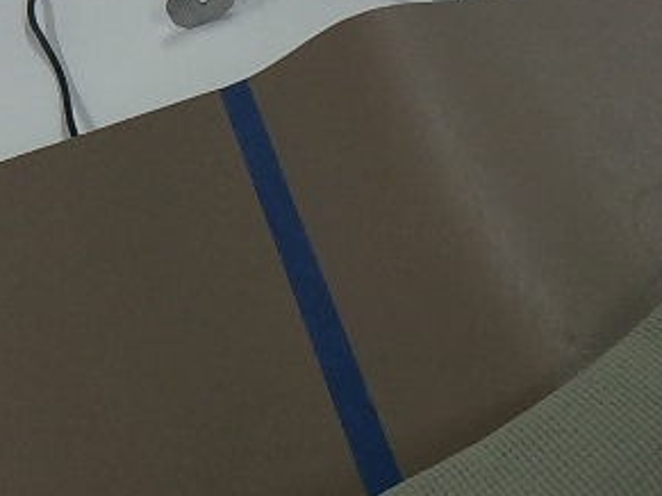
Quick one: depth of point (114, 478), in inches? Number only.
11.4
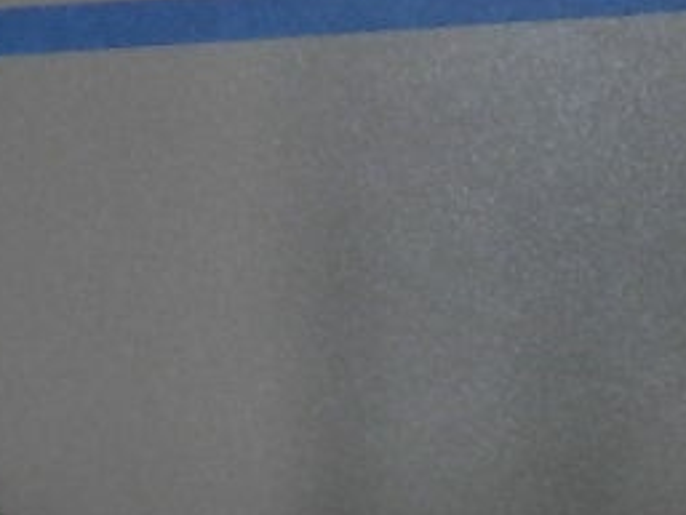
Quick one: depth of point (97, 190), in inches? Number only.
8.2
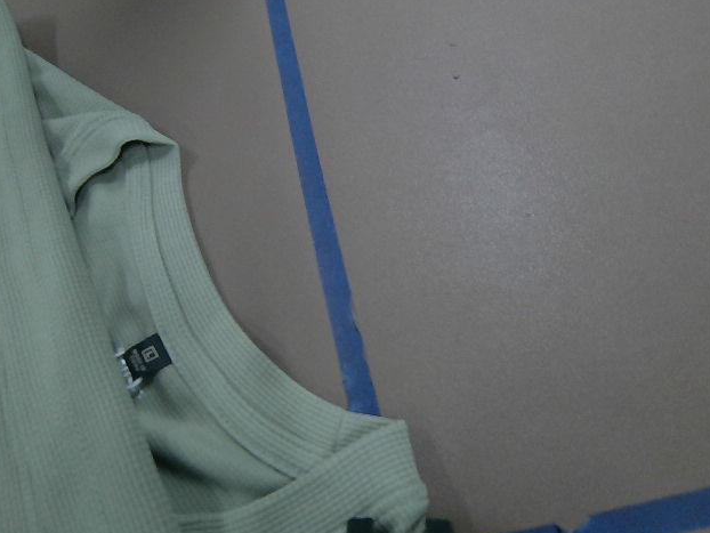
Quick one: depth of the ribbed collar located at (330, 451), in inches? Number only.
6.6
